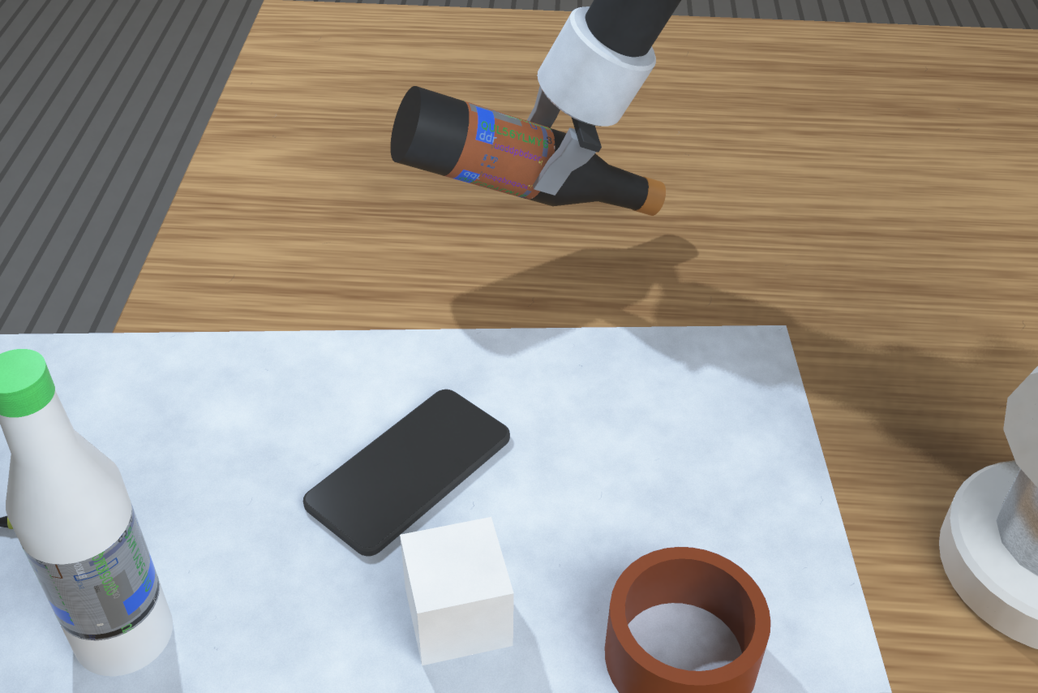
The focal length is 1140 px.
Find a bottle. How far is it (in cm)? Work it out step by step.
Location: (506, 154)
Edges: (395, 121), (664, 201)
Size in pixels = √((664 − 395)² + (201 − 121)²) = 281 px
Actual size ≈ 23.6 cm
Distance = focal length × actual size ÷ size in pixels = 1140 × 23.6 ÷ 281 = 95.7 cm
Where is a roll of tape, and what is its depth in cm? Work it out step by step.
Location: (696, 588)
Edges: (608, 619), (769, 619)
Size in pixels = 769 − 608 = 161 px
Actual size ≈ 9.4 cm
Distance = focal length × actual size ÷ size in pixels = 1140 × 9.4 ÷ 161 = 66.6 cm
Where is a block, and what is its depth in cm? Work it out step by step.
Location: (457, 590)
Edges: (445, 526), (473, 654)
Size in pixels = √((473 − 445)² + (654 − 526)²) = 131 px
Actual size ≈ 7.9 cm
Distance = focal length × actual size ÷ size in pixels = 1140 × 7.9 ÷ 131 = 68.7 cm
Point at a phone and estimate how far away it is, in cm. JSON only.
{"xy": [405, 471], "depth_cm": 79.3}
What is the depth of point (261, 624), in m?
0.714
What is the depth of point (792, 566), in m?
0.751
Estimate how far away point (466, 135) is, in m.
0.867
